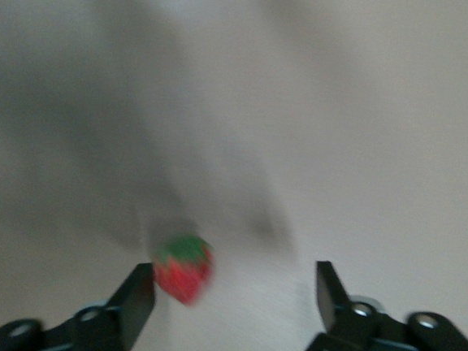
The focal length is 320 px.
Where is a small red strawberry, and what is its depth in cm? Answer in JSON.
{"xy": [183, 263], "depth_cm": 17.3}
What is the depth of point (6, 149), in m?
0.174
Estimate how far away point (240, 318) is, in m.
0.180
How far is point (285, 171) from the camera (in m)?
0.197
